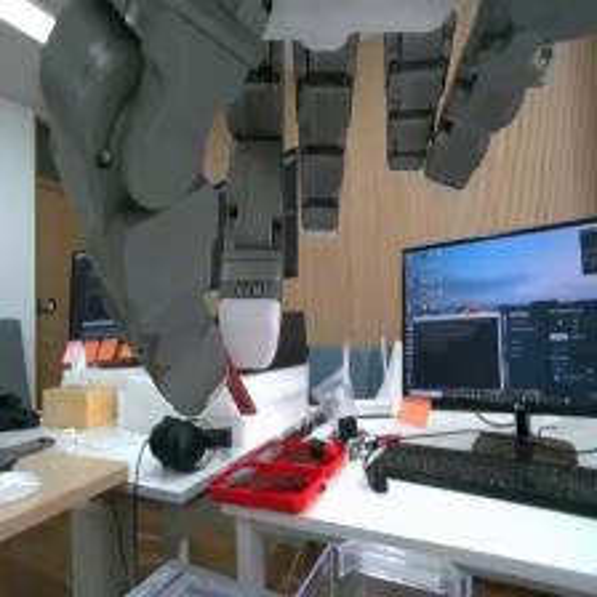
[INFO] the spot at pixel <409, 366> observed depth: 97.6 cm.
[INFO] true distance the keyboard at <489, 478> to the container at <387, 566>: 52.2 cm.
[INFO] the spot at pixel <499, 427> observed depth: 99.2 cm.
